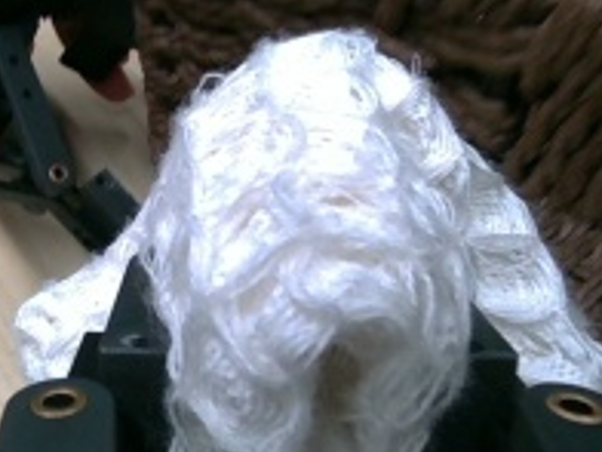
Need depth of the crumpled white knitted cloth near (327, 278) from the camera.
Relative to the camera, the crumpled white knitted cloth near (327, 278) sits at a depth of 2.6 in.
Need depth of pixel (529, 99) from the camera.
Relative to the camera, pixel (529, 99) sits at a depth of 3.7 in.
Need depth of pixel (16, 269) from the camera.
Relative to the camera, pixel (16, 269) sits at a depth of 8.1 in.
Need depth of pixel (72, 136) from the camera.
Relative to the camera, pixel (72, 136) sits at a depth of 10.1 in.
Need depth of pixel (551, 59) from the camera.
Relative to the camera, pixel (551, 59) sits at a depth of 3.5 in.
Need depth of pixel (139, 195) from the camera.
Relative to the camera, pixel (139, 195) sits at a depth of 9.2 in.
